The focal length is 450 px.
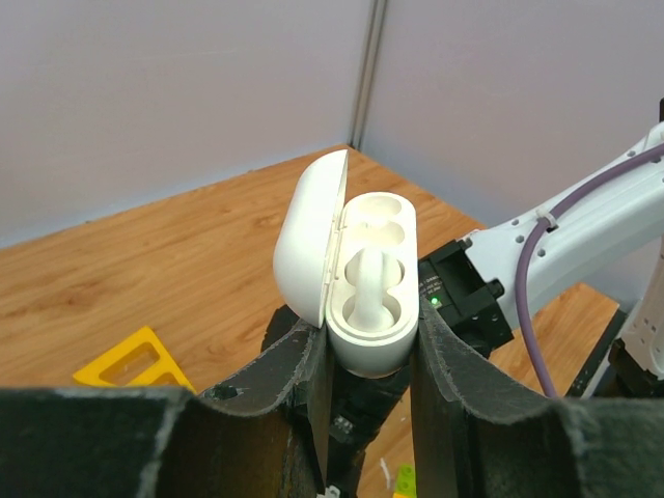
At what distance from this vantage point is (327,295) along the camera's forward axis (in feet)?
0.375

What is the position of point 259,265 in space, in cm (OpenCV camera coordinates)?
(-11.1, 2.6, 72.3)

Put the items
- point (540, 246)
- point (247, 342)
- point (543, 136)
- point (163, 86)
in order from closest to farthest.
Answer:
point (540, 246) < point (247, 342) < point (163, 86) < point (543, 136)

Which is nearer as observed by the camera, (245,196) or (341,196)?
(341,196)

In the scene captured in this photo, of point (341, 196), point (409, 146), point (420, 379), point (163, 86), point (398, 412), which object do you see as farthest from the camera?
point (409, 146)

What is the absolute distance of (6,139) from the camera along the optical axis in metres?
0.633

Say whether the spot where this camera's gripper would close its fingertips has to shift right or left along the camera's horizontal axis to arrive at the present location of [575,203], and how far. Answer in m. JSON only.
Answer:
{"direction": "right", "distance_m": 0.159}

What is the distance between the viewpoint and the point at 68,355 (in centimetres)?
55.9

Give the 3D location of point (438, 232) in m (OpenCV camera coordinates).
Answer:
(0.208, -0.031, 0.859)

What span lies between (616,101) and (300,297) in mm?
801

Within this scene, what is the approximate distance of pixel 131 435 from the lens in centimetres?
3.5

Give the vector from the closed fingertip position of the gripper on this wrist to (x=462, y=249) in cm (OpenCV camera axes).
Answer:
(8.1, -1.9, 17.2)

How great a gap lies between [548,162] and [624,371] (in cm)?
44.7

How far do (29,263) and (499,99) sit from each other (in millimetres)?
825

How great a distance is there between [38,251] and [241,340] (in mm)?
334

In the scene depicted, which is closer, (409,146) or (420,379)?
(420,379)

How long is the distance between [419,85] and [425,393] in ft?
3.152

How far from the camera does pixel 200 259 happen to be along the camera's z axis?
2.353ft

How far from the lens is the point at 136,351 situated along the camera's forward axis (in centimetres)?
56.2

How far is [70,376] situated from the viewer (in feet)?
1.765

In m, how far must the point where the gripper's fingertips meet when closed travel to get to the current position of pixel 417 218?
0.762

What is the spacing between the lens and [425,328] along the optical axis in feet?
0.370

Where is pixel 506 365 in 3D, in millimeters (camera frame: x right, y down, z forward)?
(252, 168, 621)

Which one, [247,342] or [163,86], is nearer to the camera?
[247,342]

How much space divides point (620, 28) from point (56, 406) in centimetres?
85.9

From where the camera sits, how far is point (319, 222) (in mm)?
113

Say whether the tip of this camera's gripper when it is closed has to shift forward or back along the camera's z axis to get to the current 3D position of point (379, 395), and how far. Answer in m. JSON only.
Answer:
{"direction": "forward", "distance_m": 0.184}
